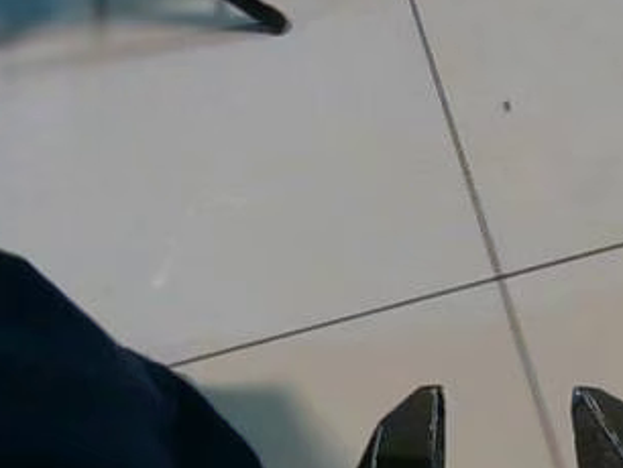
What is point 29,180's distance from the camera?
88.2 cm

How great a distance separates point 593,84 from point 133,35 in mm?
481

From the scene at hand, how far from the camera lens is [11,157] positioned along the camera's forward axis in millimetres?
894

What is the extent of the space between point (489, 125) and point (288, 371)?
0.31m

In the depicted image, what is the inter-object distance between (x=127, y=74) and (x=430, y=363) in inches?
17.27

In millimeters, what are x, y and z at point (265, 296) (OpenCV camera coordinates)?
(-41, 60, 793)

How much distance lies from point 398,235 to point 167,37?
1.084 feet

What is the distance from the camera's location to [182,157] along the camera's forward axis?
86.2 cm

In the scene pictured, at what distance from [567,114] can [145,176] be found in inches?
16.70

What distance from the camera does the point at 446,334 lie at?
74.5 centimetres

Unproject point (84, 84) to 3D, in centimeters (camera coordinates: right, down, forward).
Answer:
(-22.8, -15.1, 91.0)

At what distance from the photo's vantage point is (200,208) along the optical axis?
0.84 m

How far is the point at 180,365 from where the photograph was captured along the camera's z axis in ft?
2.58

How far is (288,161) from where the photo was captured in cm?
84.0

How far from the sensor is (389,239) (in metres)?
0.79

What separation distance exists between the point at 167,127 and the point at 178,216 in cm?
9.8

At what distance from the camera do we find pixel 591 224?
76.1 cm

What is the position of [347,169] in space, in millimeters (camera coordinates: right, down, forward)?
(37, -62, 826)
